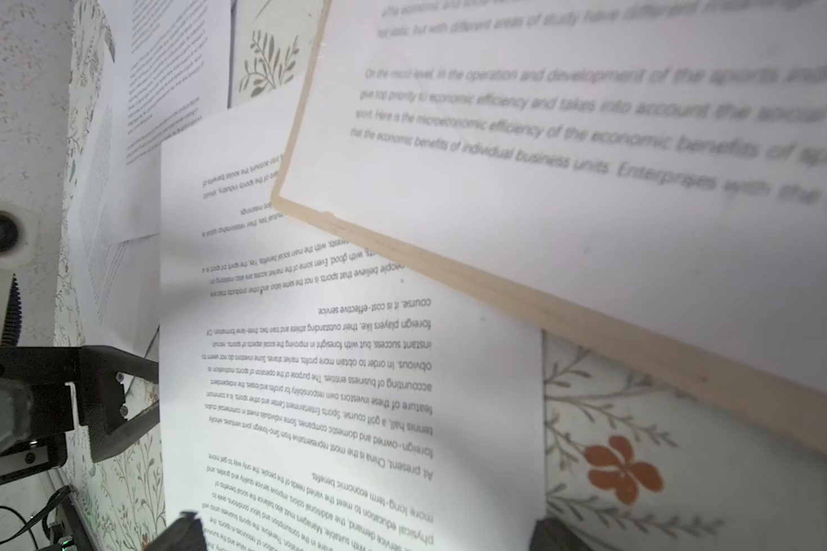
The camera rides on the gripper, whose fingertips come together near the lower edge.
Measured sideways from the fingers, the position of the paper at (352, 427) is 0.5 cm left.
